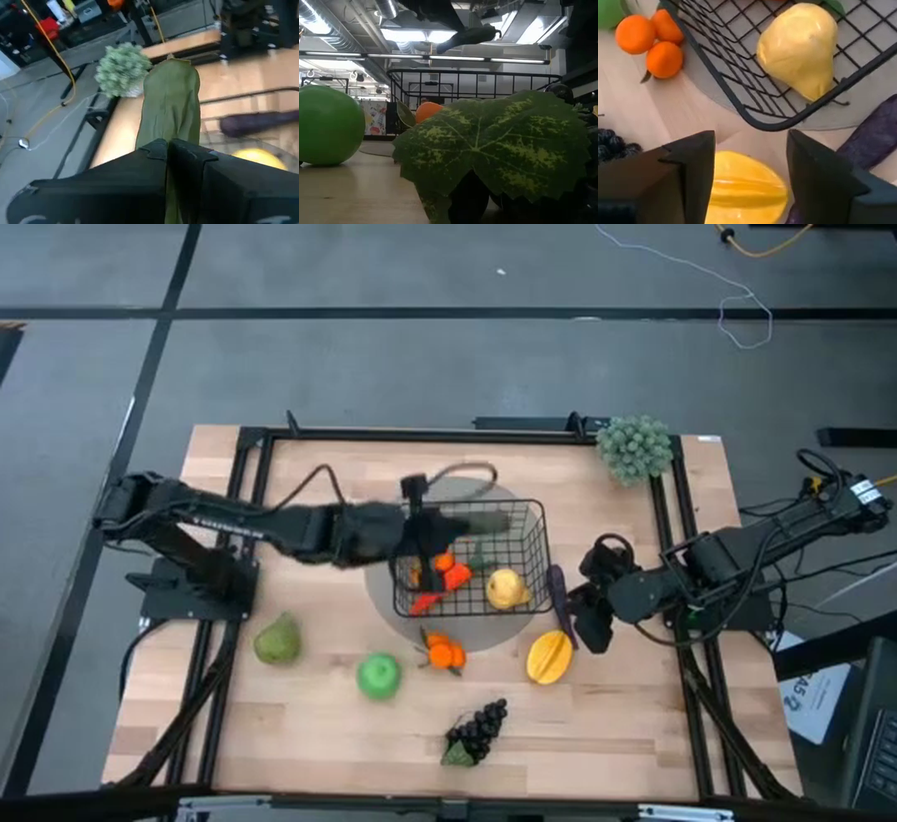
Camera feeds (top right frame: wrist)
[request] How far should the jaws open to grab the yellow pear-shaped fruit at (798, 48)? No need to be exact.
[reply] Looks like 7 centimeters.
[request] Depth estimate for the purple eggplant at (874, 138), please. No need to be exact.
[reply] Estimated at 21 centimeters.
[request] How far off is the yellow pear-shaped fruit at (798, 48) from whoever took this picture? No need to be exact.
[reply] About 22 centimeters from the camera.
